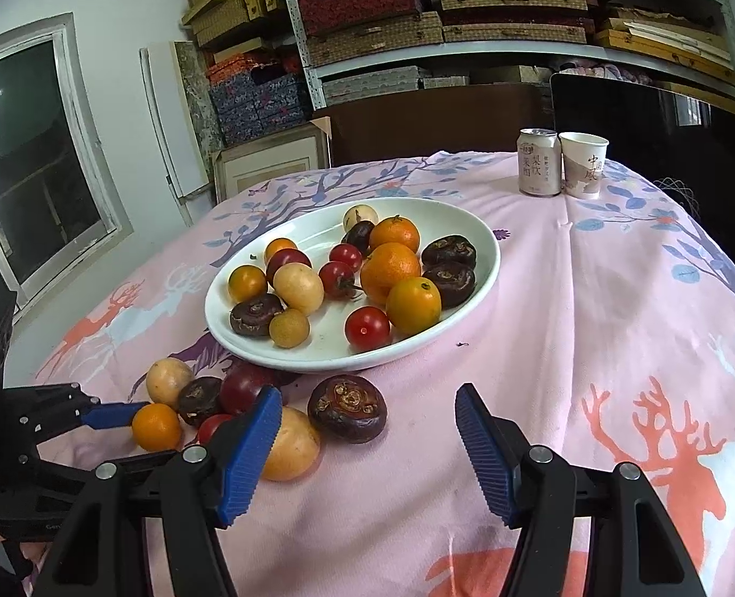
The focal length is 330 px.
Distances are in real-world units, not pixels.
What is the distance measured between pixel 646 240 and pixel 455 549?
0.334 m

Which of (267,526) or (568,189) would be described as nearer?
(267,526)

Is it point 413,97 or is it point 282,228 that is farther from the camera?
point 413,97

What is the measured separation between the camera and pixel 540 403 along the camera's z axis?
0.159 metres

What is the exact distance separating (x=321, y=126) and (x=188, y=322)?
113.3cm

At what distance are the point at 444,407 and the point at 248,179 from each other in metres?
1.486

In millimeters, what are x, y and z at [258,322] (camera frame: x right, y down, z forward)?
(-82, 18, 238)

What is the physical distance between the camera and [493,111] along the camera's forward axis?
0.974m

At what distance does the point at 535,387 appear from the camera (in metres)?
0.169

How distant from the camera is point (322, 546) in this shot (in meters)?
0.123

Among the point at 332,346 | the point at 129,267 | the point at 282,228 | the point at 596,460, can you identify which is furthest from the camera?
the point at 129,267

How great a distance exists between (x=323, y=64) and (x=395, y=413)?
4.490 feet

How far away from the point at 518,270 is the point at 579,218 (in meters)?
0.147

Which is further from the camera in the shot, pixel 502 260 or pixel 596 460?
pixel 502 260

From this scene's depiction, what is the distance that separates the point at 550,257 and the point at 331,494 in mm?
269

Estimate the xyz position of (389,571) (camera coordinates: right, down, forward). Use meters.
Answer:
(0.009, 0.119, 0.107)

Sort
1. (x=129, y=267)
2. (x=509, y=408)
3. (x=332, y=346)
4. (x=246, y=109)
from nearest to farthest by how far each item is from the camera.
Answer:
1. (x=509, y=408)
2. (x=332, y=346)
3. (x=129, y=267)
4. (x=246, y=109)

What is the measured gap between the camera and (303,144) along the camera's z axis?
124.4 centimetres

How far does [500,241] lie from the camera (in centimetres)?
31.6

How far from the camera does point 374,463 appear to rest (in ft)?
0.525

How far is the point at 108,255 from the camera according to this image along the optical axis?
3.430 ft

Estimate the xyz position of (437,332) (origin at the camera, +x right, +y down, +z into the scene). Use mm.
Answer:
(40, 19, 184)

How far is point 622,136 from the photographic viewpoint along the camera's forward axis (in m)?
0.751
